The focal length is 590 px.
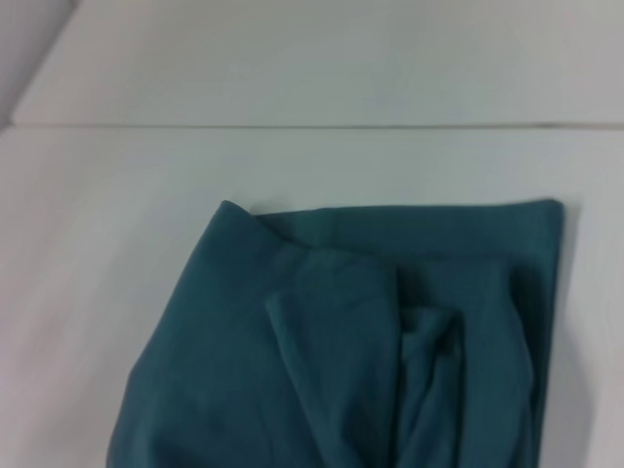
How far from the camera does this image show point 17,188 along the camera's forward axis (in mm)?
680

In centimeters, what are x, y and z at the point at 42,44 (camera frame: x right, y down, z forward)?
(-38.4, -26.7, 83.0)

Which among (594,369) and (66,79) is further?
(66,79)

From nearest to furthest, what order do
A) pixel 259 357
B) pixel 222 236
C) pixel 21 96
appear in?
1. pixel 259 357
2. pixel 222 236
3. pixel 21 96

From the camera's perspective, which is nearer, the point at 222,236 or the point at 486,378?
the point at 486,378

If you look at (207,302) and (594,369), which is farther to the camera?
(207,302)

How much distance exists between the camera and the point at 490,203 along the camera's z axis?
14.69 inches

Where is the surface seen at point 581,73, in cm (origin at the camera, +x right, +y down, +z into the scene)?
(17.0, -10.5, 38.5)

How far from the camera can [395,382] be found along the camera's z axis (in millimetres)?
318

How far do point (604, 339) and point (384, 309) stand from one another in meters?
0.114

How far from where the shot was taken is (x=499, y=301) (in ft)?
1.077

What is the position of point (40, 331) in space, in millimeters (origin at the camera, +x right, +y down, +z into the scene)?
(-248, 86, 531)

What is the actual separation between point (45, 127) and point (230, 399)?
51.0 centimetres

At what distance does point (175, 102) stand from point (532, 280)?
1.348 ft

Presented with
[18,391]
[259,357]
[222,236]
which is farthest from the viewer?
[18,391]

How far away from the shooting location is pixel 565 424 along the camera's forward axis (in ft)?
0.968

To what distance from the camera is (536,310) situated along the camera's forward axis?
0.325 meters

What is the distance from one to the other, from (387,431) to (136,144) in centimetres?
41.5

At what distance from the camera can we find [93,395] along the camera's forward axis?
461mm

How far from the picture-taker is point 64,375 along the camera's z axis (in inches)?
19.21

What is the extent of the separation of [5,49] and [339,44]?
1.702 feet

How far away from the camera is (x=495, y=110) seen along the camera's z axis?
15.93 inches

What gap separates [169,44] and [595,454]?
58.3 cm
